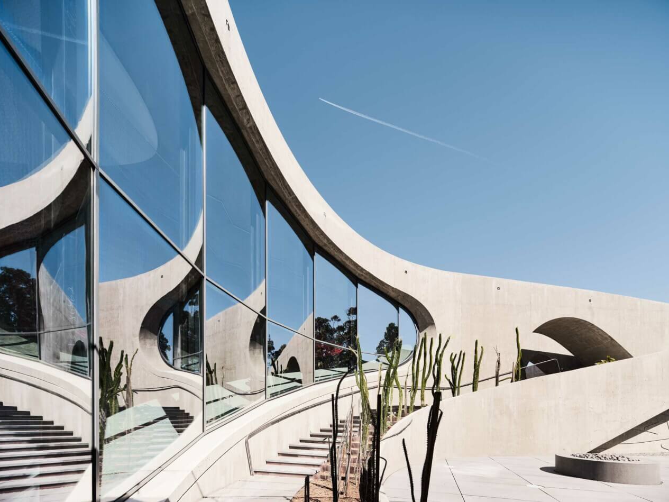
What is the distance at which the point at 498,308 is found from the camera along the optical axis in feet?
54.2

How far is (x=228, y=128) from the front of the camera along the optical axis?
23.5 feet

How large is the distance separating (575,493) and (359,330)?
790cm

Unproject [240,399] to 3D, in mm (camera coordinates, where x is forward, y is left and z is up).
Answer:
(7176, 1356, -2150)

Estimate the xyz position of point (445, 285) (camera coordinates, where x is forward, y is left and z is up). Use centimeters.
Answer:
(1608, -360, -113)

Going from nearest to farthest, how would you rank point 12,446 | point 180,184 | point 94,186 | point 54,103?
1. point 12,446
2. point 54,103
3. point 94,186
4. point 180,184

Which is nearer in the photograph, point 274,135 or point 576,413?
point 274,135

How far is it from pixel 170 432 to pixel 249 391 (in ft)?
9.45

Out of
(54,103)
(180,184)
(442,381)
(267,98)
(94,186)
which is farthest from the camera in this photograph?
(442,381)

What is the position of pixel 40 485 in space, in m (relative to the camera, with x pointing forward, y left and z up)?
(2.41, 1.43, -1.14)

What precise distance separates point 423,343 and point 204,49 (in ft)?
31.1

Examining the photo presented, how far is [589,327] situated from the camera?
17.9 m

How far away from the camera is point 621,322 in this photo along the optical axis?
17871 millimetres

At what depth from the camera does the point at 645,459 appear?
351 inches

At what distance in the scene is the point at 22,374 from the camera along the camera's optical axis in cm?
231

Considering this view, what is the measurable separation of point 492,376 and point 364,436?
10.9 meters

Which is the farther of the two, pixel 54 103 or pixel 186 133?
pixel 186 133

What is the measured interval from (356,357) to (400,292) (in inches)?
112

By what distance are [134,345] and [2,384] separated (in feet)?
6.10

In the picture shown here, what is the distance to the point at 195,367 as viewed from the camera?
18.1ft

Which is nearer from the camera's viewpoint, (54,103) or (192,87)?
(54,103)

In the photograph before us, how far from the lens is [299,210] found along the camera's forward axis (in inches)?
410

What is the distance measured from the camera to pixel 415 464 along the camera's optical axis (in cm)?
958
